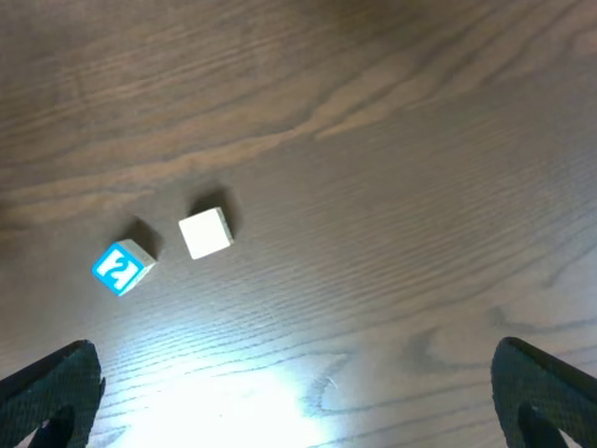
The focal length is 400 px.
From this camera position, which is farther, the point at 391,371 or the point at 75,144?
the point at 391,371

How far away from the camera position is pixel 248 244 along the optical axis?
332 mm

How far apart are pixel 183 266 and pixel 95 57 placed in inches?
7.15

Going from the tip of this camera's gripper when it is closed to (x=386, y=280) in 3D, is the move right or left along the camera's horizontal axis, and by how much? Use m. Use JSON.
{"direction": "right", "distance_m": 0.076}

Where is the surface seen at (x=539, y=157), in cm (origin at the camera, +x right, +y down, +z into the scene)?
(20.3, -5.6, 34.2)

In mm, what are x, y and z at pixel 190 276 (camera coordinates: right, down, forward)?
(-88, 43, 330)

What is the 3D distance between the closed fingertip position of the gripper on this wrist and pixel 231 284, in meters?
0.244

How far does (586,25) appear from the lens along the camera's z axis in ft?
1.112

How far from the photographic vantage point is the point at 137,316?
12.95 inches

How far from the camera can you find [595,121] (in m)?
0.344

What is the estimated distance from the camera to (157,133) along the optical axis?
32.2 centimetres

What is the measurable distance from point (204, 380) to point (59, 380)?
0.274 metres

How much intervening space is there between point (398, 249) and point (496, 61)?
17.6cm

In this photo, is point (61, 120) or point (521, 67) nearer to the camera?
point (61, 120)

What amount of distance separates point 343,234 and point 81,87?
0.796 feet

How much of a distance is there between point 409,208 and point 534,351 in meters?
0.262

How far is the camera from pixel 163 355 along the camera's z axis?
332 millimetres

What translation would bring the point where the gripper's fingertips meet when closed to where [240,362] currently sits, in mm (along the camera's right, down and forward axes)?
(-46, 81, 241)

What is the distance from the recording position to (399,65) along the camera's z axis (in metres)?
0.331

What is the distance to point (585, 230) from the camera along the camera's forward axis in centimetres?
34.8

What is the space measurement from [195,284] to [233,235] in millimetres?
51

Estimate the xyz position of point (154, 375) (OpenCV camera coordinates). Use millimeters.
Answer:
(-120, 126, 332)

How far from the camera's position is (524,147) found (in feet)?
1.119

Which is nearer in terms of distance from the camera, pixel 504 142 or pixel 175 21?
pixel 175 21

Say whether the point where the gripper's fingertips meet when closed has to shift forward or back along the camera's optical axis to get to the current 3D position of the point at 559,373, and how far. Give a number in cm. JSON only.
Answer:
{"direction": "back", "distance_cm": 2.2}
